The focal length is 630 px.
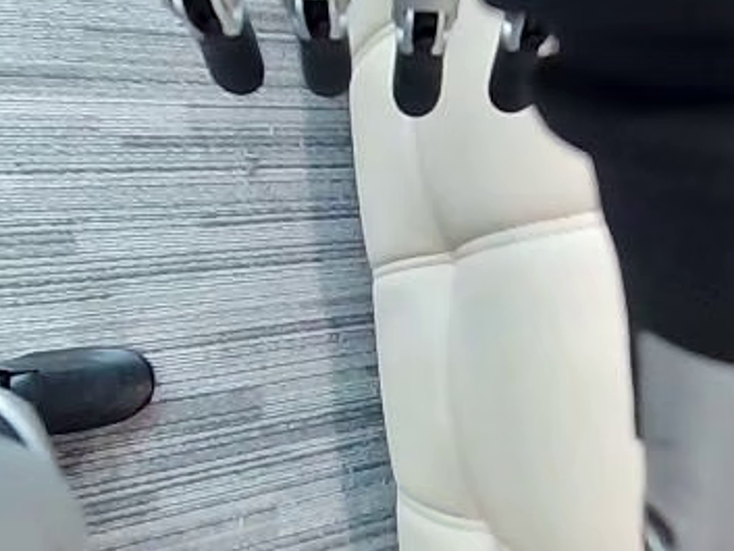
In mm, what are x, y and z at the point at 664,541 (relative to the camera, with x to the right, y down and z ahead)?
(37, 33, 78)

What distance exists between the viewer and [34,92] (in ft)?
1.854

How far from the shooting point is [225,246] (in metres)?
0.598

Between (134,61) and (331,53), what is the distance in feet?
1.577

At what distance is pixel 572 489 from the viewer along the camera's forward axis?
1.098ft

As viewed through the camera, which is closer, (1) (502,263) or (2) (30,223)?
(1) (502,263)

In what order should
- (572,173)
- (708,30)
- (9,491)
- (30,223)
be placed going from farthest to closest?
(30,223) → (572,173) → (9,491) → (708,30)

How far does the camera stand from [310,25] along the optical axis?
0.167 m

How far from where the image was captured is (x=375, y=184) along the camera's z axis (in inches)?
20.20

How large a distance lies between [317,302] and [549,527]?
32.8cm

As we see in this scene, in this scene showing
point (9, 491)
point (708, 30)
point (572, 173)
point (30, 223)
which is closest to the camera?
point (708, 30)

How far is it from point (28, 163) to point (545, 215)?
1.470 feet

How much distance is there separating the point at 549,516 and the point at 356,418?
290 millimetres

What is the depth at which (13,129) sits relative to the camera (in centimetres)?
55.8

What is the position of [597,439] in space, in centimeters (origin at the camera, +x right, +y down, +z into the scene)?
(12.0, 8.5, 32.4)

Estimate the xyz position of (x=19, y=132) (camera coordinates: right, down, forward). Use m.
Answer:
(-0.297, -0.125, 0.559)

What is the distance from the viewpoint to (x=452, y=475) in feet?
1.433

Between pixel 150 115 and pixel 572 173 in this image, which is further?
pixel 150 115

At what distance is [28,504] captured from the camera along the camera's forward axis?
234 mm

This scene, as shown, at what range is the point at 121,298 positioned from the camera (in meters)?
0.569

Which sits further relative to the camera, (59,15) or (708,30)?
(59,15)

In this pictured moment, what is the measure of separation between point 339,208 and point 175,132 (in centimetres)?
17.0

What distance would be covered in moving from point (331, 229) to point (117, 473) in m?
0.282
